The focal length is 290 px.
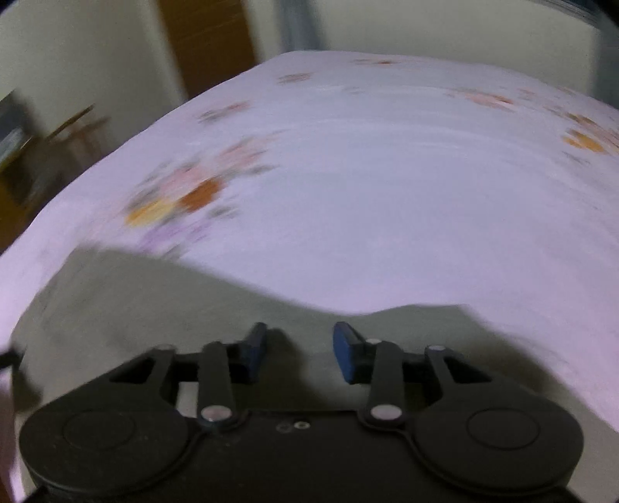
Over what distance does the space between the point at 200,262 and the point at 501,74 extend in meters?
0.897

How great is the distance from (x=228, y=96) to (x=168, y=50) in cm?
176.9

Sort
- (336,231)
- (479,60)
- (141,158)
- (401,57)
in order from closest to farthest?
1. (336,231)
2. (141,158)
3. (401,57)
4. (479,60)

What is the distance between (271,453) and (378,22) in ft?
5.309

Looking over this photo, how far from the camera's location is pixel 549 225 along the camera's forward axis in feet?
0.581

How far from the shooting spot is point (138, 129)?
170.1cm

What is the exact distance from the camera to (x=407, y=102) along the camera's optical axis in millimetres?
385

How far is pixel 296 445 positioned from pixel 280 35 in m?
1.664

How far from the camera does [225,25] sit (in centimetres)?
127.8

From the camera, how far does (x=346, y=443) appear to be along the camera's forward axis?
4.9 cm

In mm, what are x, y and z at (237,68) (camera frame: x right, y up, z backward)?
(-460, 1276, -1511)

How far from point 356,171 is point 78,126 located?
193.7 centimetres

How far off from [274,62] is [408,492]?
1.110 meters

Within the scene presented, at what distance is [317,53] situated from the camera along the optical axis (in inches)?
34.69

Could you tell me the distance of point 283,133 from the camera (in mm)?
362

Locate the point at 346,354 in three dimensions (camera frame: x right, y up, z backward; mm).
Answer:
(14, -32, -101)

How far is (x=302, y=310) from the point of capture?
0.470 ft

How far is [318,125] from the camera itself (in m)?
0.360

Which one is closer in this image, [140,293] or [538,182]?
[140,293]

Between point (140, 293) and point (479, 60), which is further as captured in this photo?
point (479, 60)

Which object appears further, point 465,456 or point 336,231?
point 336,231

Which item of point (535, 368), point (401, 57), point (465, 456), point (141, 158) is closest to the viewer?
point (465, 456)

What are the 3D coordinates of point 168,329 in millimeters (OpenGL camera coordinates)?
(-79, -36, -148)
